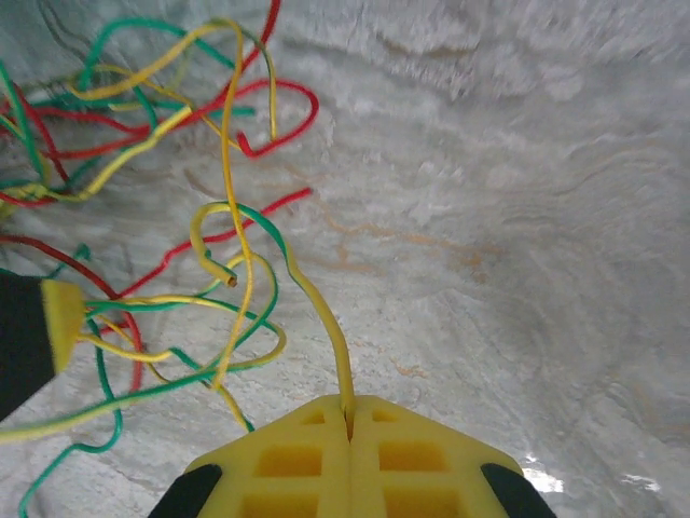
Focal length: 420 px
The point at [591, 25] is 0.0 cm above the table.
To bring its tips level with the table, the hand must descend 7.4 cm.
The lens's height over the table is 16.4 cm.
